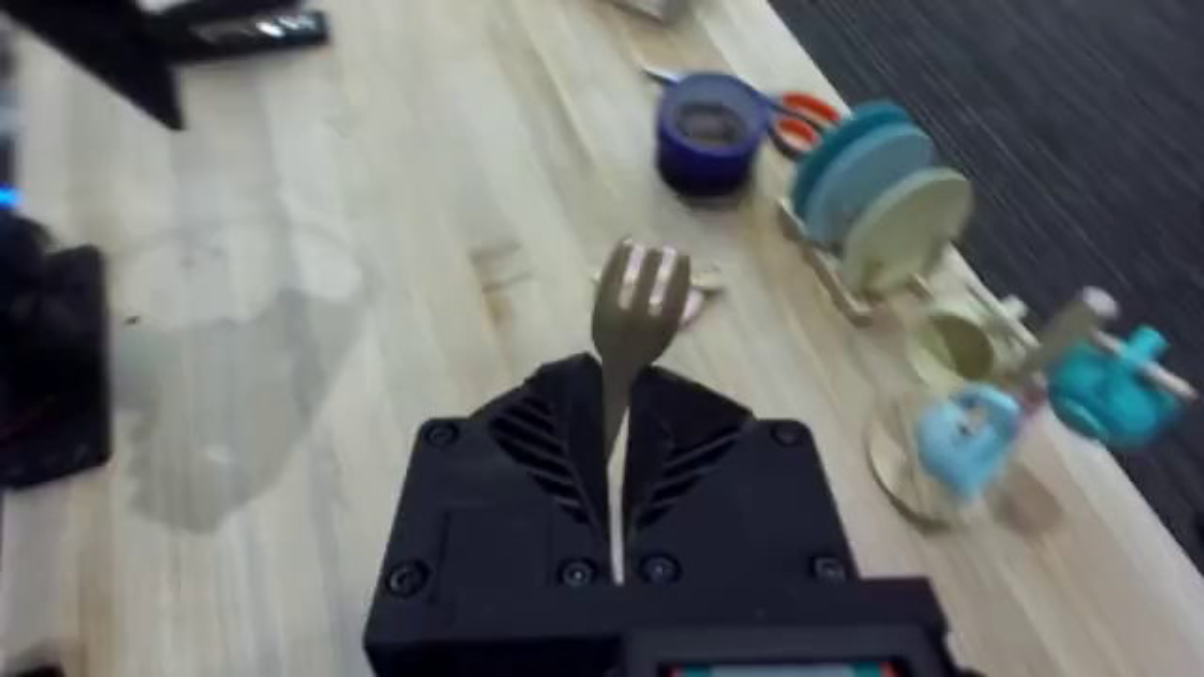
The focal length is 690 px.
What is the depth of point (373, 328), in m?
0.55
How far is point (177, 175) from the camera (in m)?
0.62
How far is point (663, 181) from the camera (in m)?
0.64
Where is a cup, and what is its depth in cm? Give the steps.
Pixel: (964, 341)
Edges: (907, 344), (1018, 344)
Size in the image = 1018 - 907 = 111 px
Physical size ≈ 6.4 cm
Depth = focal length * physical size / size in the image = 690 * 6.4 / 111 = 39.8 cm
